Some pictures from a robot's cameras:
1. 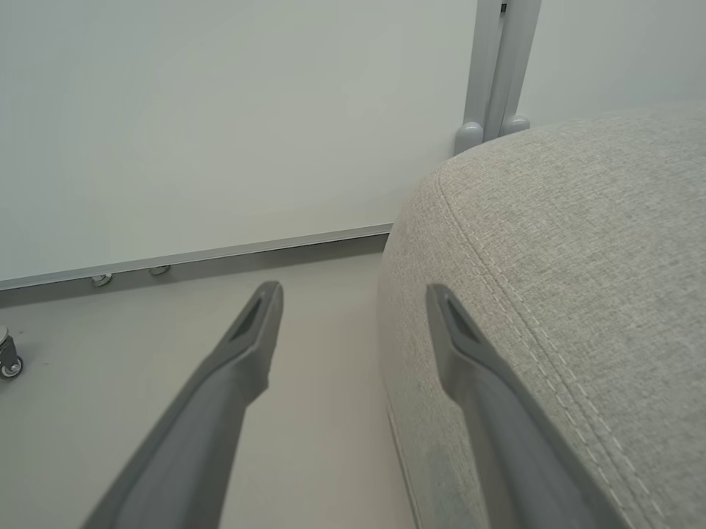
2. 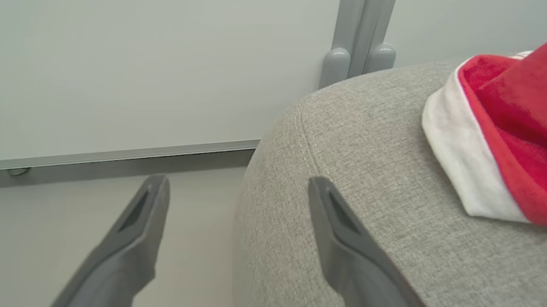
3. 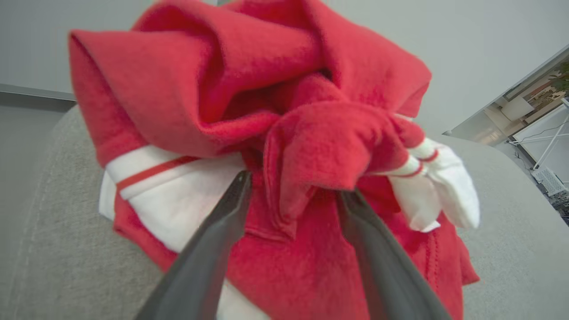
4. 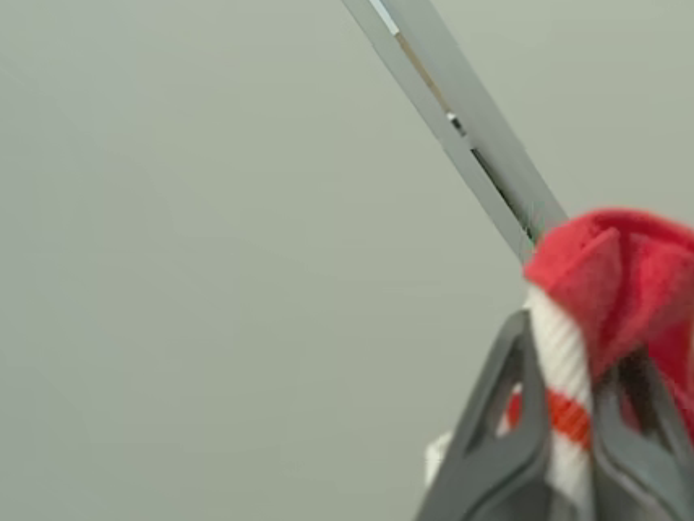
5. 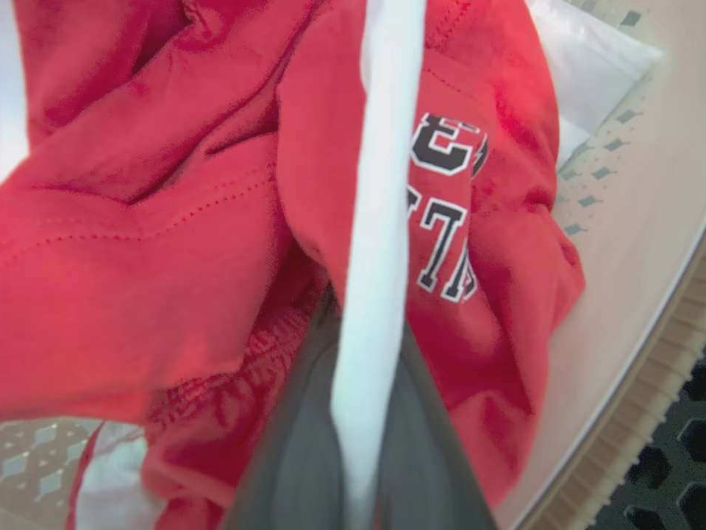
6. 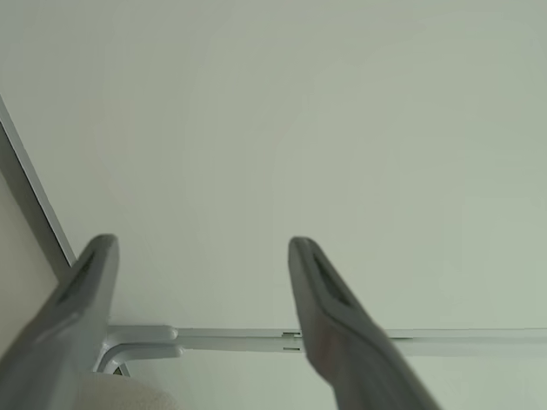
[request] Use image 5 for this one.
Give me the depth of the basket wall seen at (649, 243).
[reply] 11.4 cm
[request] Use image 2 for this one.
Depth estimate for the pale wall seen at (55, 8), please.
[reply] 39.8 cm
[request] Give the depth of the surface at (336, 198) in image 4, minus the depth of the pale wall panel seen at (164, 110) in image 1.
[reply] 21.4 cm
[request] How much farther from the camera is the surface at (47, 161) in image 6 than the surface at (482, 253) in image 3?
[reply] 40.6 cm
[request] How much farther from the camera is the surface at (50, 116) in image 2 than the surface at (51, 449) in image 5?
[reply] 36.5 cm
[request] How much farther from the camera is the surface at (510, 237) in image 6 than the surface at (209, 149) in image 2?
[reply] 12.6 cm
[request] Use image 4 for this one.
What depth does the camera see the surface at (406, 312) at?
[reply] 66.8 cm
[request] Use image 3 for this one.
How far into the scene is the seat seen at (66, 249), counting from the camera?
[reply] 11.1 cm
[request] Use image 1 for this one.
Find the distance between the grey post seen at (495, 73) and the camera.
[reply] 48.2 cm
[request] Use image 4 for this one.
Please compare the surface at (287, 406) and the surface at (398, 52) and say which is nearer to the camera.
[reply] the surface at (287, 406)
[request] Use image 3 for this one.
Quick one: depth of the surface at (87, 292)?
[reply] 10.2 cm
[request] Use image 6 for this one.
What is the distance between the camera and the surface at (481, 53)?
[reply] 55.4 cm
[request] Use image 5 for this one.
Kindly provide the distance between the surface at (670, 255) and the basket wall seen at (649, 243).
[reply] 0.9 cm
